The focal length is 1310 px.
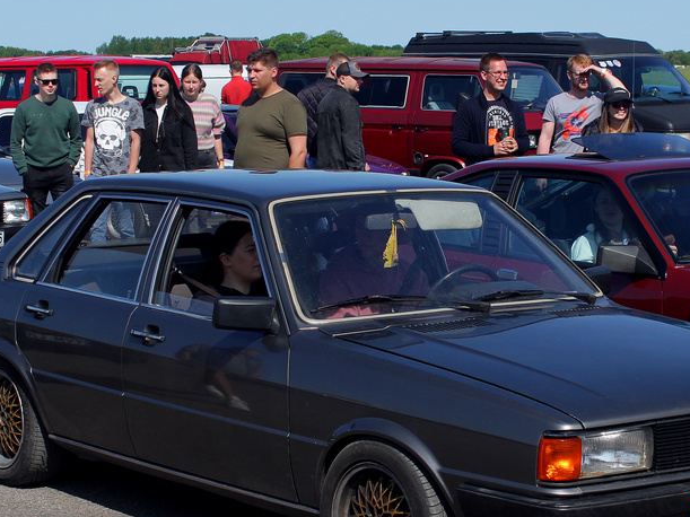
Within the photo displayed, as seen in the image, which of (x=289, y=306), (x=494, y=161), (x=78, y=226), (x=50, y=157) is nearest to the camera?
(x=289, y=306)

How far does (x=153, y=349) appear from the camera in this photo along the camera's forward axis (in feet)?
16.8

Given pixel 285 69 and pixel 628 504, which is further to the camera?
pixel 285 69

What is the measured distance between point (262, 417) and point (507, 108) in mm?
6431

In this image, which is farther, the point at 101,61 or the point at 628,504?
the point at 101,61

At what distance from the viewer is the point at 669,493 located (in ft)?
13.0

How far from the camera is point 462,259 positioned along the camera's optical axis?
5.17 meters

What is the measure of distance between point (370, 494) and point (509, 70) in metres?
13.9

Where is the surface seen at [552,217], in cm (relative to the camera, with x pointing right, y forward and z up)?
(112, 707, 22)

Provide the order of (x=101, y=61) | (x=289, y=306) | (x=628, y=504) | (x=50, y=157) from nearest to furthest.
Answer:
(x=628, y=504) → (x=289, y=306) → (x=50, y=157) → (x=101, y=61)

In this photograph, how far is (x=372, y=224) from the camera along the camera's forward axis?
506 centimetres

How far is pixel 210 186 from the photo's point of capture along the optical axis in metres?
5.28

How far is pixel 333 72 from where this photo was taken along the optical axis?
40.1ft

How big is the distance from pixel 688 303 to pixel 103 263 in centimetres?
269

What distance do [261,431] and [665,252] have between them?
2583 millimetres

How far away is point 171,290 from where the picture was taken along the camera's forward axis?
5300 mm

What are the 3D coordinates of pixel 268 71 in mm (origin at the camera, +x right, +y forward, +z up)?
(-570, 9807, 1391)

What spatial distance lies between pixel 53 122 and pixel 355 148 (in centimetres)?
316

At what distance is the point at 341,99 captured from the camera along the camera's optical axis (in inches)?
400

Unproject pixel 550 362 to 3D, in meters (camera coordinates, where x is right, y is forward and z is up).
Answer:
(0.67, 4.26, -0.34)

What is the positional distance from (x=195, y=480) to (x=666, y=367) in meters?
1.85

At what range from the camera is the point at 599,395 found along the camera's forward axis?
4.02 m

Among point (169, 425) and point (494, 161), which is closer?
point (169, 425)
